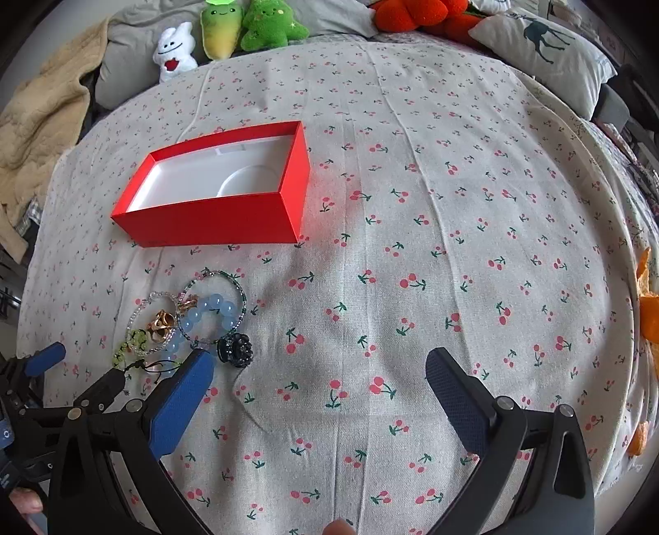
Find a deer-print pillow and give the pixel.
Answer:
[543, 45]

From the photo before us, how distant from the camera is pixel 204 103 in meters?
0.319

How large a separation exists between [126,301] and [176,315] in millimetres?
72

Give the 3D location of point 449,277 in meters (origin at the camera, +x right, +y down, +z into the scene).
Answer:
(0.094, -0.001, 0.169)

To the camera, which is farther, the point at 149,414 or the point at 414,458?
the point at 414,458

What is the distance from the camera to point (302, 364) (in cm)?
15.6

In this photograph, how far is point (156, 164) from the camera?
0.219m

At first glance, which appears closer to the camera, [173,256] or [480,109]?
[173,256]

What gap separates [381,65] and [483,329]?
41.6 centimetres

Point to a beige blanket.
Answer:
(37, 123)

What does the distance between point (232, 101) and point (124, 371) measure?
1.282 ft

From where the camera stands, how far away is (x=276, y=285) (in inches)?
7.28

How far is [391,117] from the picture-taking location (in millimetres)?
259

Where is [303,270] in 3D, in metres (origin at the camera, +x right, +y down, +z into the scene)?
(-0.014, -0.006, 0.184)

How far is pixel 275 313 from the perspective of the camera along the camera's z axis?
0.575 ft

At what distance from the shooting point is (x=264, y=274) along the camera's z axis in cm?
19.1

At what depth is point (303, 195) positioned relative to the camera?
0.213m

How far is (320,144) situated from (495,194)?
188 millimetres

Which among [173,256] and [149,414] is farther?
[173,256]
